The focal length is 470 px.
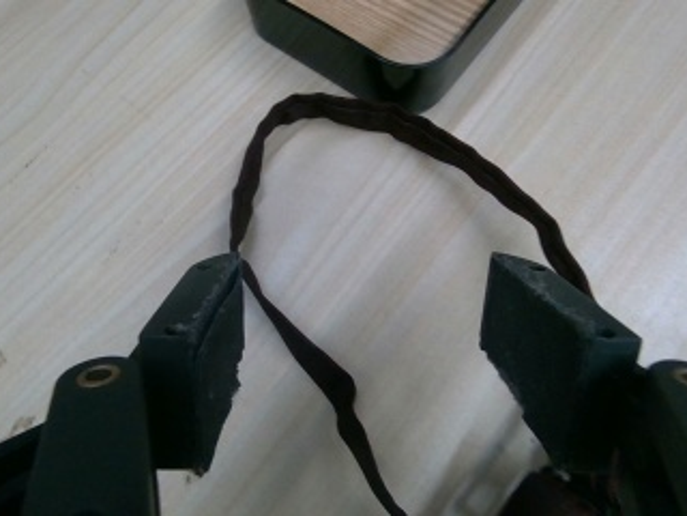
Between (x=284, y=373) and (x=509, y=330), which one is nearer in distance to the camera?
(x=509, y=330)

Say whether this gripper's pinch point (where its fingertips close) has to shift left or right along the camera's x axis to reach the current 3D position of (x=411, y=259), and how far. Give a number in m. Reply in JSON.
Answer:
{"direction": "right", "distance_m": 0.019}

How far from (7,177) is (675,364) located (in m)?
0.226

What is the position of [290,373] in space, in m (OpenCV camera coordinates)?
(-0.018, 0.039, 0.159)

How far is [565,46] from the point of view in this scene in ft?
0.648

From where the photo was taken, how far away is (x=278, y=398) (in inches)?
6.16

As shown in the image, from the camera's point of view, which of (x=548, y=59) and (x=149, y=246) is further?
(x=548, y=59)

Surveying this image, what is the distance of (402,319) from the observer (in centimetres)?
16.4

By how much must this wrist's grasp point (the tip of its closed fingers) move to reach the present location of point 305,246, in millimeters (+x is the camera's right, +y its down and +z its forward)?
(-20, -11, 60)

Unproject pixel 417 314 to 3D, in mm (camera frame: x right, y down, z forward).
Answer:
(26, 20, 164)

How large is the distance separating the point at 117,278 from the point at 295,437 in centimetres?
8.8

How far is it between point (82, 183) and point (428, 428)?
16.1 centimetres

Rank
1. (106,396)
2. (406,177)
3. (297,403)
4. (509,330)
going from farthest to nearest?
(406,177) > (297,403) > (509,330) > (106,396)

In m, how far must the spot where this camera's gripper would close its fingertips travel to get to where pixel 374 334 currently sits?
0.054

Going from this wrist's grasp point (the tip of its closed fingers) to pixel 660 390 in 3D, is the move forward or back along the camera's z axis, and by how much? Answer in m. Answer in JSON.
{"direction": "back", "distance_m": 0.047}

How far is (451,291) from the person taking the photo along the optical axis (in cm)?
16.7

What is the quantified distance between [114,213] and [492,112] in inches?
6.12

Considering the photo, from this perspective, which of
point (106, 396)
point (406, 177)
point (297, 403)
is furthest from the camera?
point (406, 177)

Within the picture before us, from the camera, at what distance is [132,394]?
0.062 meters

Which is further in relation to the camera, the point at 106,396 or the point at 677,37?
the point at 677,37

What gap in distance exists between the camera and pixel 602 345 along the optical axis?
0.071m

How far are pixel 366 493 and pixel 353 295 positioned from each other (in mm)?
64

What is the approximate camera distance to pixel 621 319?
16.3cm

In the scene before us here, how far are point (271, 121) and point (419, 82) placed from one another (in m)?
0.059

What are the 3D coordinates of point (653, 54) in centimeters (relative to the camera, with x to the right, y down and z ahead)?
(12.7, -8.3, 19.5)

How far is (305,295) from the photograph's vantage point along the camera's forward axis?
0.549 feet

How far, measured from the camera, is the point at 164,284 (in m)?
0.169
